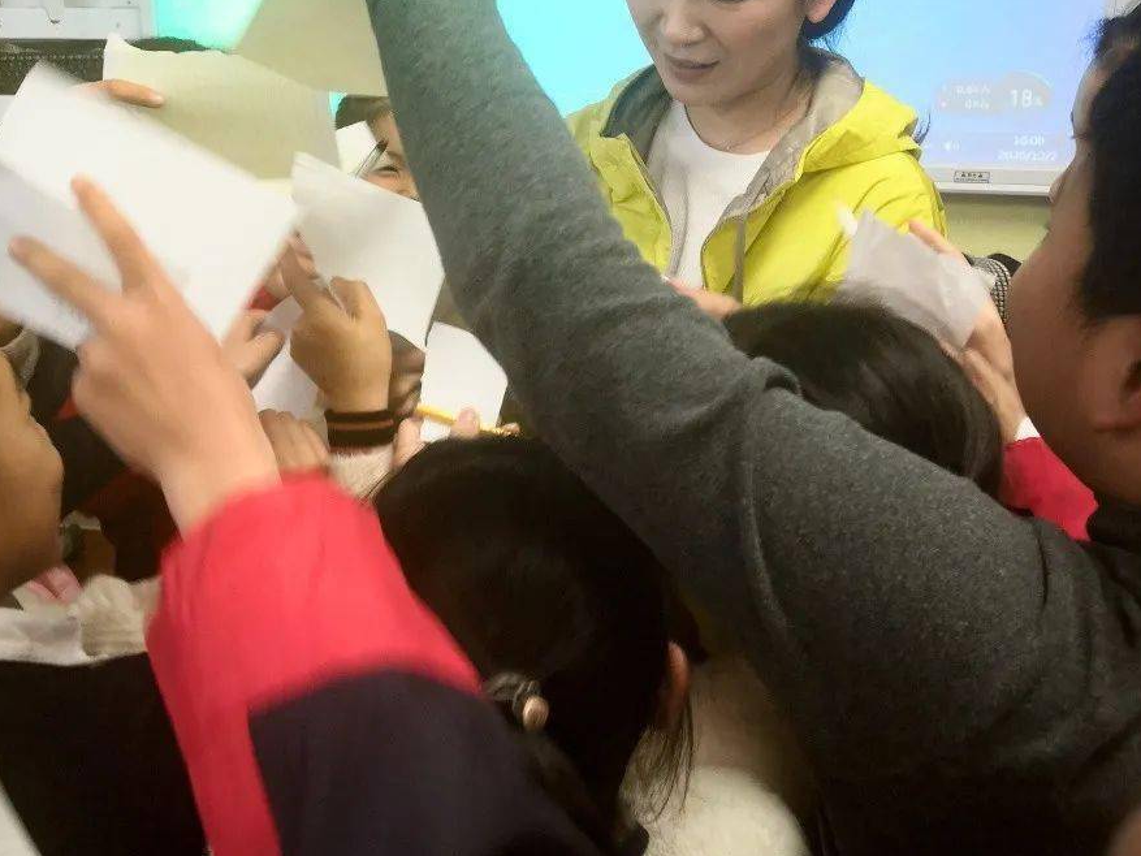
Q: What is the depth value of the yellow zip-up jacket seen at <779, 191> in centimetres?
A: Approximately 130.4 cm
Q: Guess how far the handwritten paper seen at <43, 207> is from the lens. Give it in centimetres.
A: Approximately 64.0 cm
